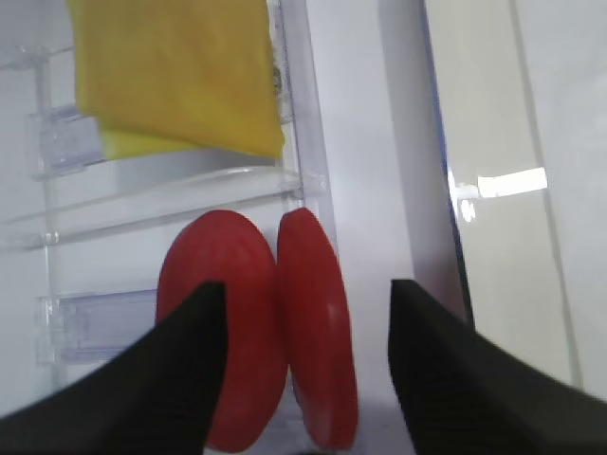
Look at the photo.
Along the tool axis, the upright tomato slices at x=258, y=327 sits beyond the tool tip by two inches.
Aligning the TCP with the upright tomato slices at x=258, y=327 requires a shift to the left.
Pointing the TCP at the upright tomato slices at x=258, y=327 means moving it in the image down.
